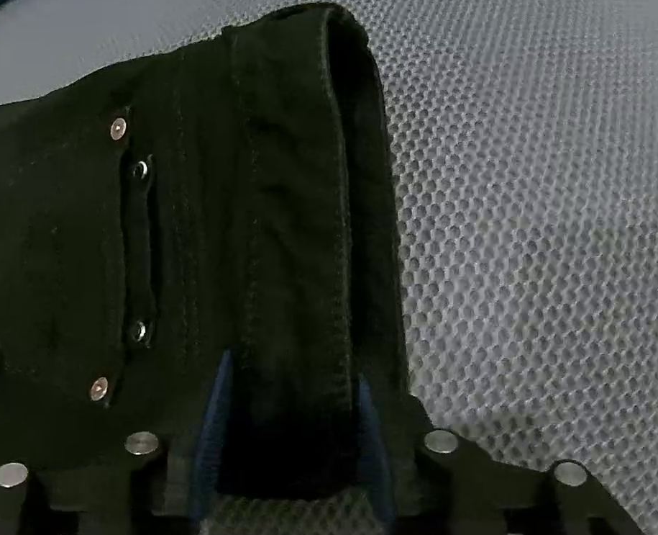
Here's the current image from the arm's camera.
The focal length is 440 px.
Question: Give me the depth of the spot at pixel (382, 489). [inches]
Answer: 3.1 in

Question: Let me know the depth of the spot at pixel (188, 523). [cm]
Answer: 6.7 cm

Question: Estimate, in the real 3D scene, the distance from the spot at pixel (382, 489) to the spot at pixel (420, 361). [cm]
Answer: 8.6 cm

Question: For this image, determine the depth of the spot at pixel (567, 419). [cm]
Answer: 13.9 cm

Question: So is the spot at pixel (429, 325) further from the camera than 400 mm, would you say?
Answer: nope

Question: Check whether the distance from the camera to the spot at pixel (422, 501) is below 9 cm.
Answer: yep

